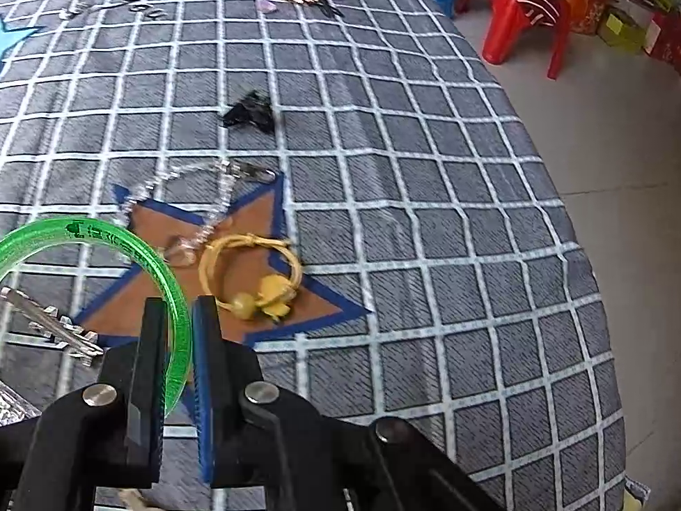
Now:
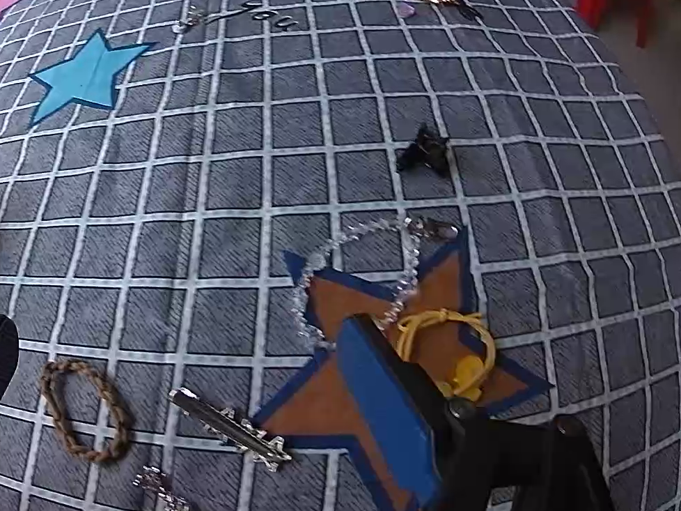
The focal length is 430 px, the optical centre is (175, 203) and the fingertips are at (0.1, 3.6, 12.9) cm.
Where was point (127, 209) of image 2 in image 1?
out of view
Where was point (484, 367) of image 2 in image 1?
[289, 285]
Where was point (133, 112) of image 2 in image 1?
[12, 79]
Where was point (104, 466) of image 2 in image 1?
out of view
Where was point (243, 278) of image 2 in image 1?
[77, 205]
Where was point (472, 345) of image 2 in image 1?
[279, 267]
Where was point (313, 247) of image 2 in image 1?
[138, 182]
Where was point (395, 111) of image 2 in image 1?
[234, 82]
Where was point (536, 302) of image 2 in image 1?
[351, 238]
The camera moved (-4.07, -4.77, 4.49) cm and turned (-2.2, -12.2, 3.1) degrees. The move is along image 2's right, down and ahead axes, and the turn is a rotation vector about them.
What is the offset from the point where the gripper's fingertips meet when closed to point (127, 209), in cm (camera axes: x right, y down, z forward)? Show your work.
Match in image 1: out of view, so can't triangulate
Depth: about 27.4 cm
Right of the camera = (x - centre x) * depth / focal length = (127 - 175) * 27.4 / 430 = -3.1 cm
Down from the camera = (y - centre y) * depth / focal length = (209 - 203) * 27.4 / 430 = 0.4 cm
Offset = (right, down, depth) - fingertips = (-3.1, 0.4, 27.4) - (0.1, 3.6, 12.9) = (-3.2, -3.2, 14.5) cm
Between the fingers? no
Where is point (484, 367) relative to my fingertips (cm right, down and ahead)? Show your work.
Match in image 1: (289, 285)
Lens distortion: too large to triangulate
Depth: about 15.2 cm
Right of the camera: about 14.5 cm
Down from the camera: about 7.7 cm
Offset = (right, down, depth) - fingertips = (14.5, 7.7, 15.2) - (0.1, 3.6, 12.9) = (14.4, 4.1, 2.3) cm
Between the fingers? no
